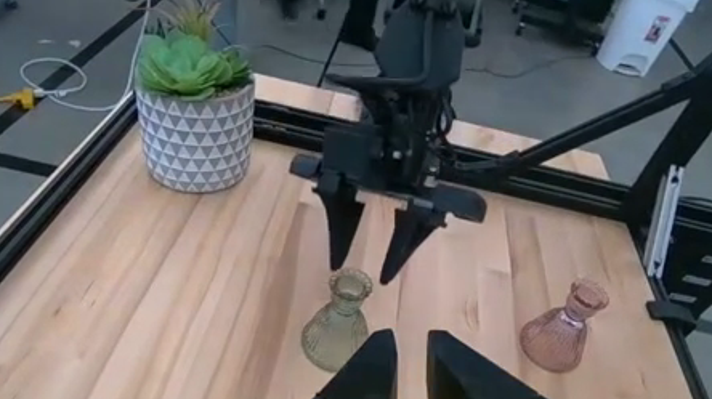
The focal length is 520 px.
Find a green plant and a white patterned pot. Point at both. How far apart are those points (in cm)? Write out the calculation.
Green plant: pixel (193, 71), depth ≈ 54.0 cm
White patterned pot: pixel (196, 132), depth ≈ 57.3 cm
Difference across the image ≈ 5.6 cm
Depth difference = 57.3 - 54.0 = 3.3 cm
Distance = √(difference across the image² + depth difference²) = √(5.6² + 3.3²) = 6.5 cm
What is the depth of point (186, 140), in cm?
57.8
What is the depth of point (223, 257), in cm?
57.3
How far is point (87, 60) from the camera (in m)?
2.415
